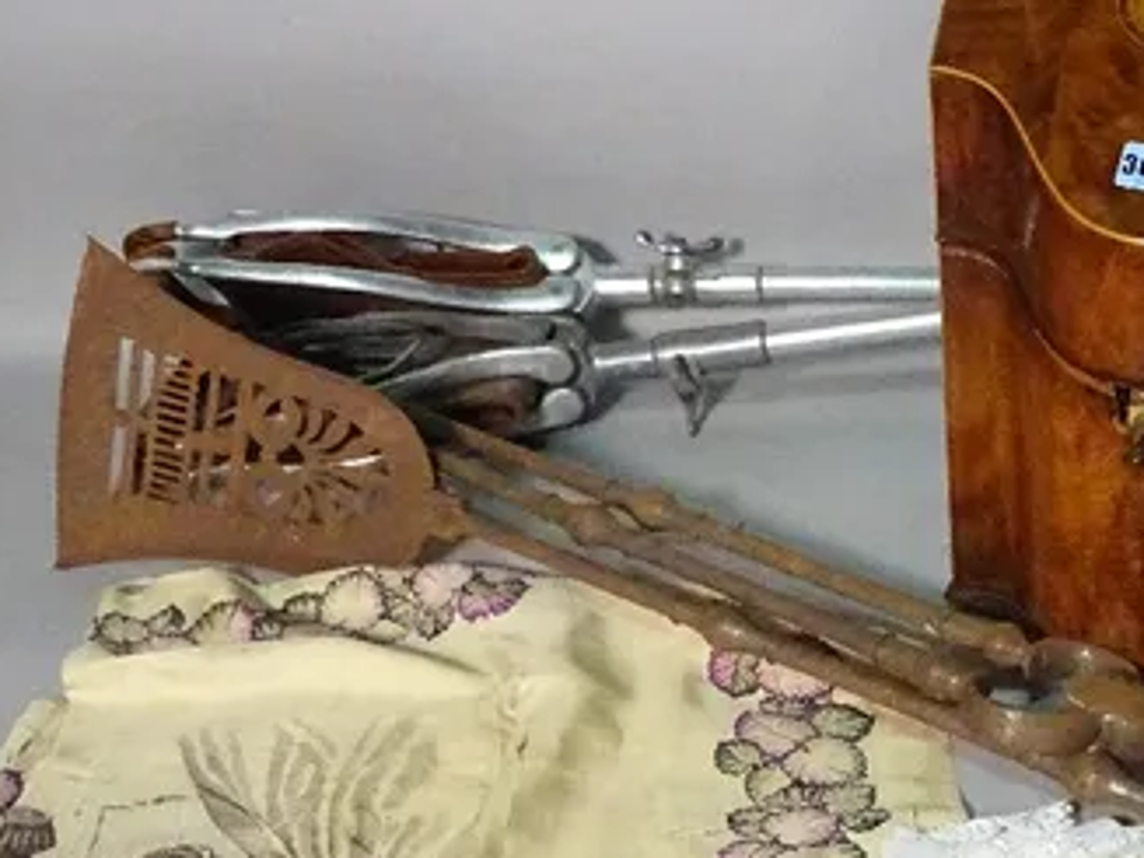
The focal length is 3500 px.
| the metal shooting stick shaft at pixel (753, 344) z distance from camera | 5.7 feet |
